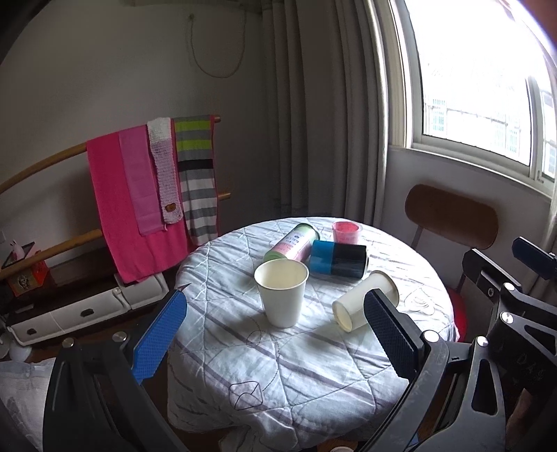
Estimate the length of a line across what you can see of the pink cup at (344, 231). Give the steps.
Actual size ≈ 6.1 cm
Endpoints: (332, 231), (360, 233)
Apparent size = √((360 - 332)² + (233 - 231)²) = 28 px
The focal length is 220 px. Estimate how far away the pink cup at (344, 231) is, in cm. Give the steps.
Depth = focal length · actual size / apparent size = 220 · 6.1 / 28 = 47.9 cm
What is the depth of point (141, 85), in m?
0.939
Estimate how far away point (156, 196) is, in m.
0.995
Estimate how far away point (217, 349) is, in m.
0.264
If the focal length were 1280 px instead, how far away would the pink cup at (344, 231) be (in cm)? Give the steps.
Depth = focal length · actual size / apparent size = 1280 · 6.1 / 28 = 278.9 cm
